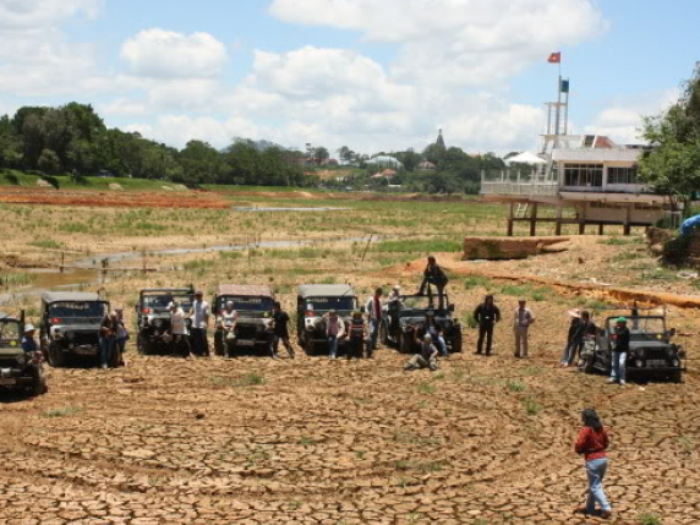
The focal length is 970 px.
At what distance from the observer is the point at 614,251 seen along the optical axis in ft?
144

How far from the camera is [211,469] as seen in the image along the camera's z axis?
14747 mm

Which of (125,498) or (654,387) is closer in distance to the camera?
(125,498)

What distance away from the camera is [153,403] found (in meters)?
19.1

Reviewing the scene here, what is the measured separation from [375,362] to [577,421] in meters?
6.98

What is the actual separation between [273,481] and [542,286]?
85.5 ft

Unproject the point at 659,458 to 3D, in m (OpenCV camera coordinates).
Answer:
(5.02, 3.18, 16.00)

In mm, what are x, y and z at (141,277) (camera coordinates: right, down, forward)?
(-9846, 694, 45773)

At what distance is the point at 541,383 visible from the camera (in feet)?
71.6

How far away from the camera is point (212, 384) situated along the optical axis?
21.1 meters

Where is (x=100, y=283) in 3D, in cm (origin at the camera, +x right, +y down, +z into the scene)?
(-1129, 94, 4392)

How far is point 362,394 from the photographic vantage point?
66.6 ft

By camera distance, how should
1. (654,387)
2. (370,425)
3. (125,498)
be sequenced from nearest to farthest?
1. (125,498)
2. (370,425)
3. (654,387)

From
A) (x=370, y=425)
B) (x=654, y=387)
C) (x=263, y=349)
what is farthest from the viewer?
(x=263, y=349)

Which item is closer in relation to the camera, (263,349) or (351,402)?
(351,402)

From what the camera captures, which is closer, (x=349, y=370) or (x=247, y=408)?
(x=247, y=408)

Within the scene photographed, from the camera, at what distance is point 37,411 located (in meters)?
18.0

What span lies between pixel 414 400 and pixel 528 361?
596 centimetres

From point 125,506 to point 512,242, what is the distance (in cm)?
3922

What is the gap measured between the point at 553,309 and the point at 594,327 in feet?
34.2

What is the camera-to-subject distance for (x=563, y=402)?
1998 cm

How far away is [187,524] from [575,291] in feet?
87.2

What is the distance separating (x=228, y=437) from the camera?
16.5 meters
